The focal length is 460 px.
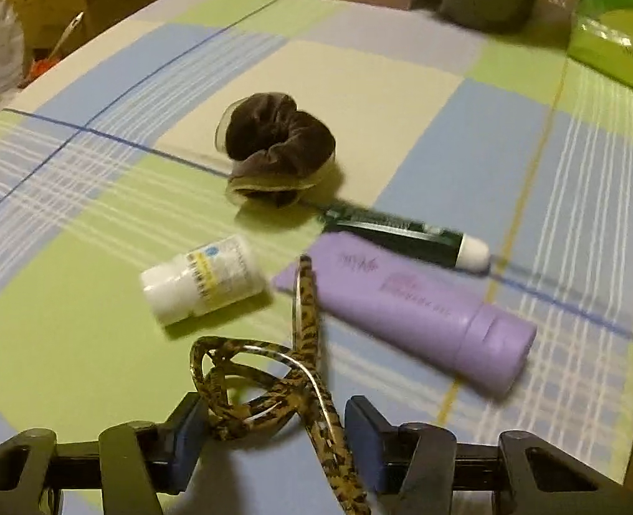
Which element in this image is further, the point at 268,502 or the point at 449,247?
the point at 449,247

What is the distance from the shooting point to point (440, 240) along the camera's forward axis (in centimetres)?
20.9

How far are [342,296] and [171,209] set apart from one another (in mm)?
110

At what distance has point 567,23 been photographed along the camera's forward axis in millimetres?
410

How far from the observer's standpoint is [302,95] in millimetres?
307

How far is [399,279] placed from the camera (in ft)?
0.61

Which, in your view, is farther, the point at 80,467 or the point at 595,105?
the point at 595,105

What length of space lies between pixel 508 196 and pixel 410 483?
202 mm

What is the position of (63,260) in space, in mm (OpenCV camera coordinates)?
(-132, 0, 221)

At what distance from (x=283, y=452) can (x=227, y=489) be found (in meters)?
0.02

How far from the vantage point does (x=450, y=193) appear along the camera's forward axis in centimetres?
24.2

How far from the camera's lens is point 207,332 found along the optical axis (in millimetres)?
192

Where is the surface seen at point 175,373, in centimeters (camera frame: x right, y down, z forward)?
(-5.7, 4.7, 17.9)

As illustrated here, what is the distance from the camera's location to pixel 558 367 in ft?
0.58

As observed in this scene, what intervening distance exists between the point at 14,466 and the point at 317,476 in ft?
0.35

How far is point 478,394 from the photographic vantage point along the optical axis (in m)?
0.17

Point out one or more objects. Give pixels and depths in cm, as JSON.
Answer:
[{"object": "hair clip", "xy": [277, 393], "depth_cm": 14.9}, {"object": "bench", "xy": [78, 335], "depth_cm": 19.0}]
